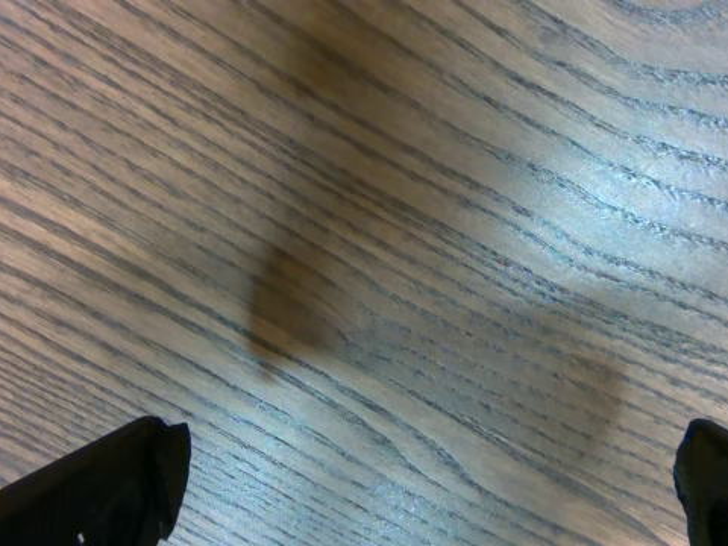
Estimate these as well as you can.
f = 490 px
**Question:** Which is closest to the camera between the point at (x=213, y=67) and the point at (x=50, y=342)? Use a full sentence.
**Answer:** The nearer to the camera, of the point at (x=213, y=67) and the point at (x=50, y=342), is the point at (x=213, y=67).

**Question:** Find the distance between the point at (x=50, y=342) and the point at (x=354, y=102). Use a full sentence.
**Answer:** Measured point to point, the point at (x=50, y=342) and the point at (x=354, y=102) are 9.7 cm apart.

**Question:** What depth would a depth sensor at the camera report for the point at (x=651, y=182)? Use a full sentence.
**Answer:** From the lens, the point at (x=651, y=182) is about 10.3 cm away.

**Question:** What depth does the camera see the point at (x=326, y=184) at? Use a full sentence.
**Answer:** The point at (x=326, y=184) is at a depth of 11.3 cm.

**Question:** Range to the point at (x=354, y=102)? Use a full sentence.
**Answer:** The estimated depth of the point at (x=354, y=102) from the camera is 10.9 cm.

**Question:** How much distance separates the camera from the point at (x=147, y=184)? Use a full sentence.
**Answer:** The estimated depth of the point at (x=147, y=184) from the camera is 11.9 cm.

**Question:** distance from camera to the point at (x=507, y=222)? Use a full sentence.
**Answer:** From the viewpoint of this photo, the point at (x=507, y=222) is 10.9 cm away.

